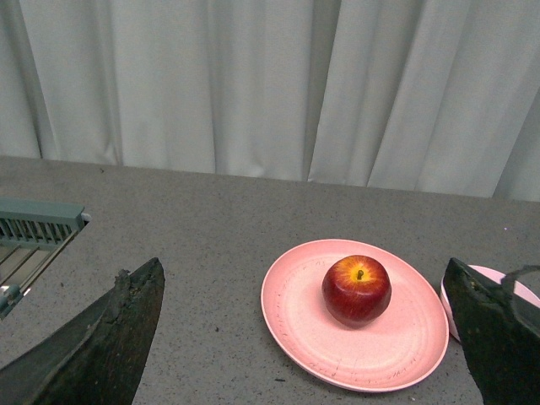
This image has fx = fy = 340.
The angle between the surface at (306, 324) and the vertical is 88°.
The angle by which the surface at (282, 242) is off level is 0°.
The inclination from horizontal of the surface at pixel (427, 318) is 37°.
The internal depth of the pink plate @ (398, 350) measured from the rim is 24 millimetres.
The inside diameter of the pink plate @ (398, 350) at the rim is 218 millimetres.
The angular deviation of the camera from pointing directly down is 57°.
